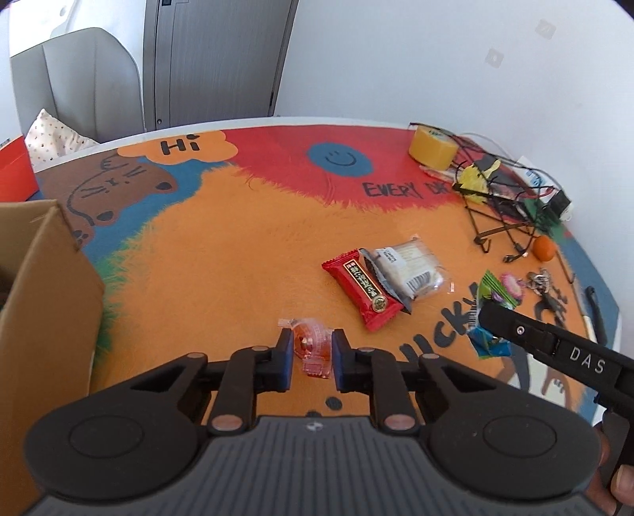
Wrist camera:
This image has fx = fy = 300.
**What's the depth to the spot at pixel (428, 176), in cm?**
~42.5 cm

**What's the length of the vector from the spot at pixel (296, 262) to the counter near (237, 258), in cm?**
~5.1 cm

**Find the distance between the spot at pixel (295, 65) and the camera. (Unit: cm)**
~144.0 cm

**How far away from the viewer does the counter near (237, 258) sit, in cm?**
~24.4 cm

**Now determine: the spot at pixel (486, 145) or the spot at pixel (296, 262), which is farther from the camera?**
the spot at pixel (486, 145)

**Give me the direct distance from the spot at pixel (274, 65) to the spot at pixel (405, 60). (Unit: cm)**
~106.7 cm

